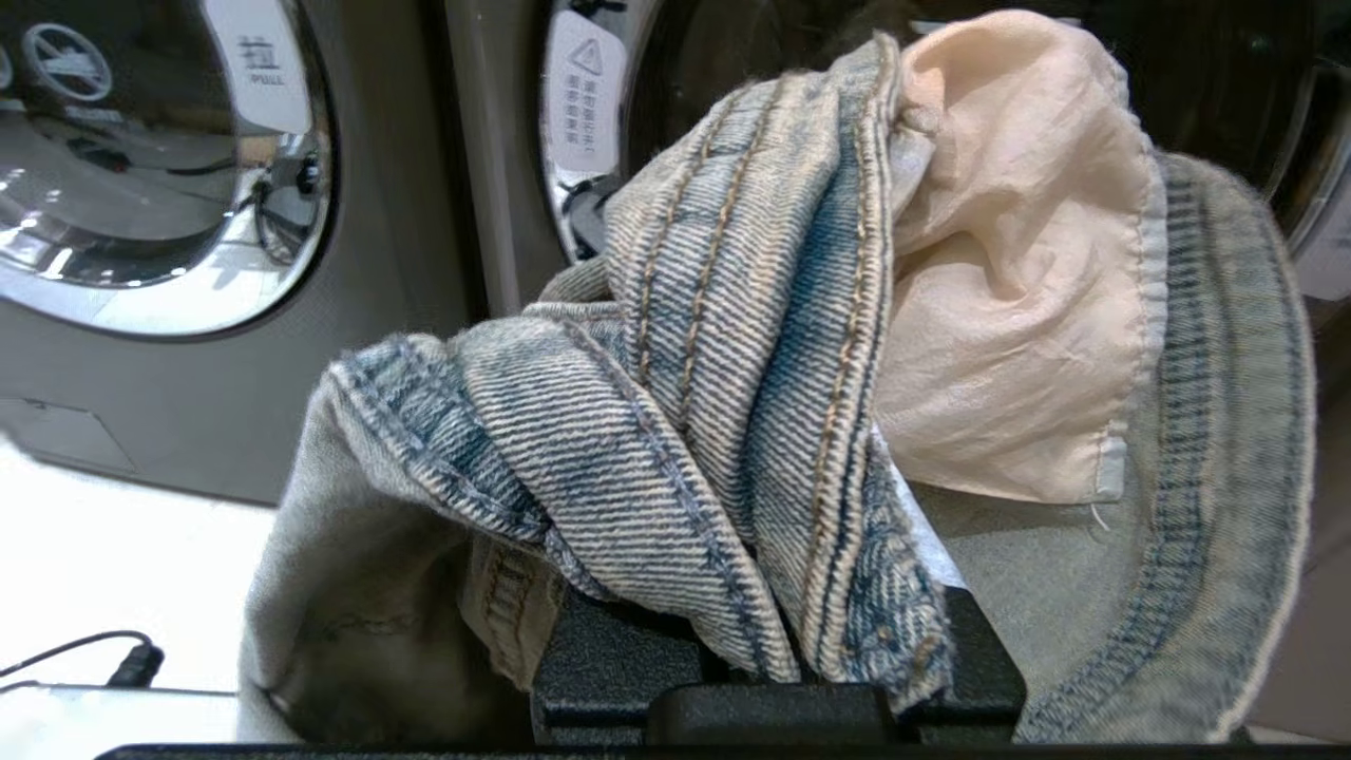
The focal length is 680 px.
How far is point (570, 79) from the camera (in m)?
0.430
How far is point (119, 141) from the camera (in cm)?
54.1
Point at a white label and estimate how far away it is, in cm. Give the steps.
Pixel: (588, 59)
Opposite edges: (547, 89), (620, 95)
Apparent span = sqrt((620 - 547)^2 + (95 - 89)^2) = 73 px
Real span: about 4.9 cm
Distance from the camera = focal length * real span / apparent span = 680 * 4.9 / 73 = 45.6 cm
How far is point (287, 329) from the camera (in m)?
0.651
